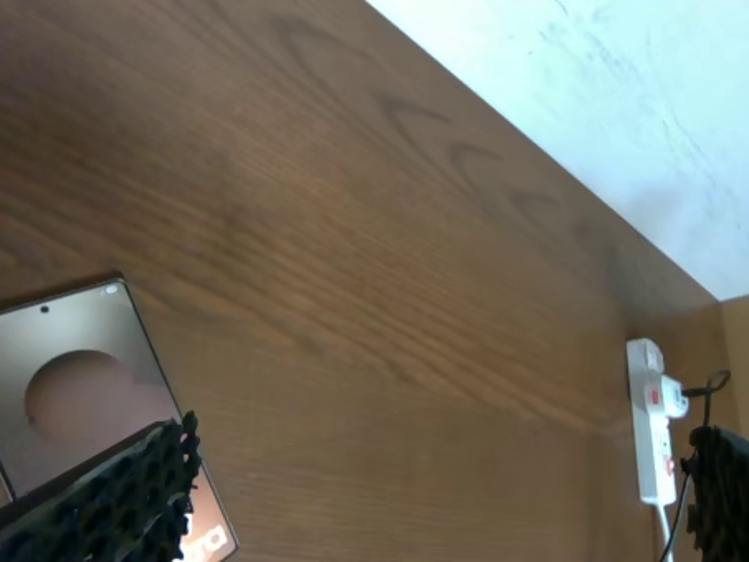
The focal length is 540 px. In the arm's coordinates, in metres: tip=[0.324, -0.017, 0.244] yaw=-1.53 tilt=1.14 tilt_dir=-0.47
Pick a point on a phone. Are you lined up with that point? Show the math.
Phone: pixel (52, 357)
Spot straight below the gripper: (58, 495)
Error right in the picture ≈ -0.023 m
Error up in the picture ≈ 0.060 m
Picture right, in the arm's axes = (cos(yaw), sin(yaw)) = (cos(-1.53), sin(-1.53)) = (0.041, -0.999)
Picture up, in the arm's axes = (-sin(yaw), cos(yaw)) = (0.999, 0.041)
Move = error right * picture right + error up * picture up = -0.023 * (0.041, -0.999) + 0.060 * (0.999, 0.041) = (0.059, 0.025) m
Goal = tip + move = (0.324, -0.017) + (0.059, 0.025) = (0.383, 0.008) m
Length of the move = sqrt(0.059^2 + 0.025^2) = 0.064 m
Lined up (within 0.02 m)? 0.064 >= 0.02, so no
